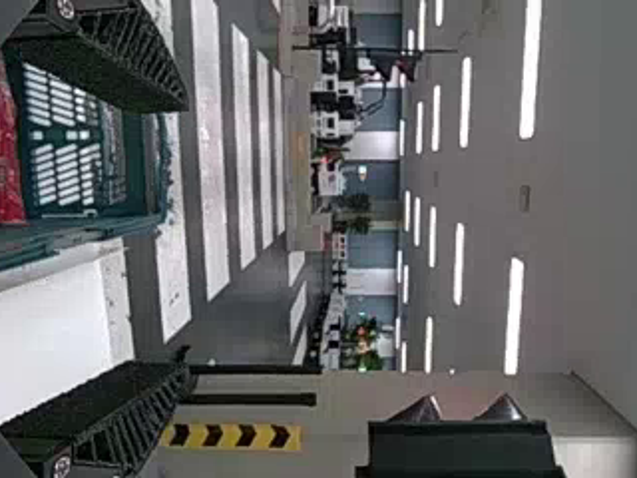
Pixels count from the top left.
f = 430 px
**Please report the distance between the lens and the point at (311, 363). Roughly is fine. Reply in plain English.**
The depth is 9.0 m.

**The point at (259, 453) vs the point at (460, 441), which is nearer the lens? Reply in plain English.**
Going with the point at (460, 441).

**Give me the depth of the point at (458, 253). Roughly is fine. Reply in plain English.**
About 6.4 m from the camera.

